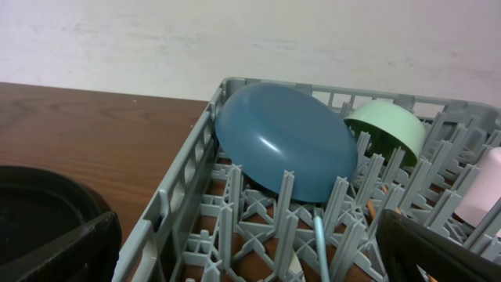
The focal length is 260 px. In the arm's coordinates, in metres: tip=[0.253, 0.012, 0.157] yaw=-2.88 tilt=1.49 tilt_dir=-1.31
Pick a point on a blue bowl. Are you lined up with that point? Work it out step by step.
Blue bowl: at (286, 141)
Where the gripper would land if it went straight down: below the picture
Gap right in the picture ~ 0.042 m
Gap up in the picture ~ 0.177 m
Picture right, in the arm's axes = (cos(yaw), sin(yaw)) = (cos(-2.88), sin(-2.88)) = (-0.966, -0.259)
Picture up, in the arm's axes = (-sin(yaw), cos(yaw)) = (0.259, -0.966)
Move = gap right * picture right + gap up * picture up = 0.042 * (-0.966, -0.259) + 0.177 * (0.259, -0.966) = (0.005, -0.182) m
Goal = tip + move = (0.253, 0.012) + (0.005, -0.182) = (0.258, -0.170) m
Distance to move = sqrt(0.005**2 + (-0.182)**2) = 0.182 m
Lined up (within 0.02 m)? 0.182 >= 0.02, so no
